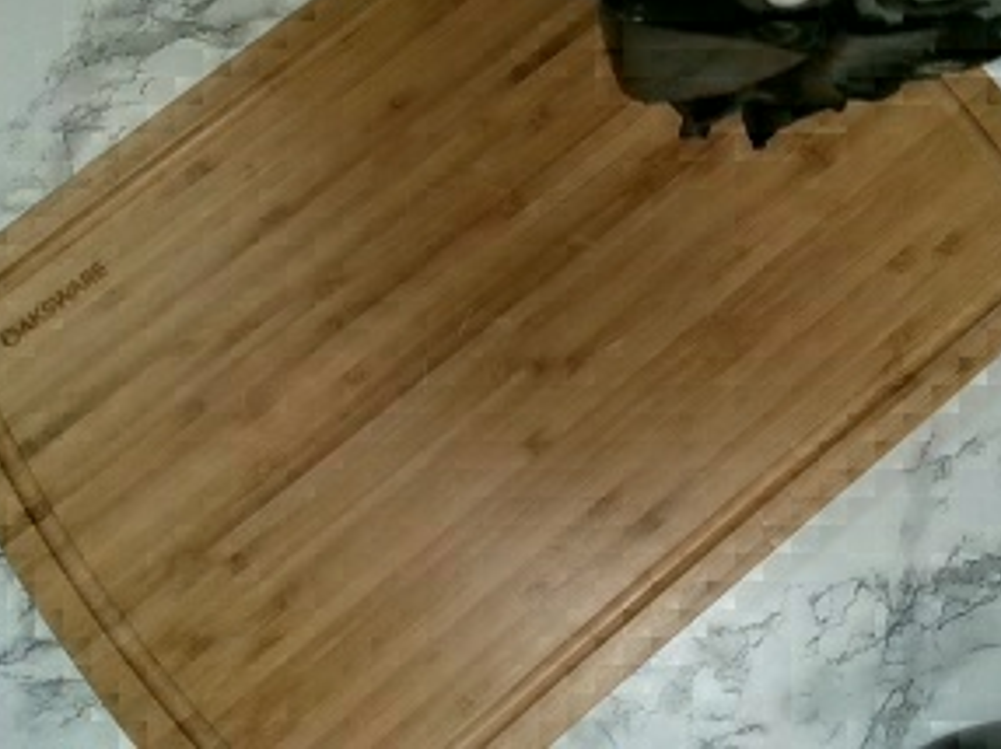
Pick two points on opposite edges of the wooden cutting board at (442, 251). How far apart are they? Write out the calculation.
Physical span ≈ 29.6 cm
Opposite edges: (276, 29), (707, 603)
Span in the image = √((707 - 276)² + (603 - 29)²) = 718 px
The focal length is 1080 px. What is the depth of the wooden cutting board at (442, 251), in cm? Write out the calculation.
Distance = focal length · physical span / span in the image = 1080 · 29.6 / 718 = 44.5 cm
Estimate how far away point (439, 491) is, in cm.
41.7
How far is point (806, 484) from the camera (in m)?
0.416
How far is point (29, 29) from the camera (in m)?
0.484
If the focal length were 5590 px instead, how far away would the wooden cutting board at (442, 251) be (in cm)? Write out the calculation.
Distance = focal length · physical span / span in the image = 5590 · 29.6 / 718 = 230.5 cm
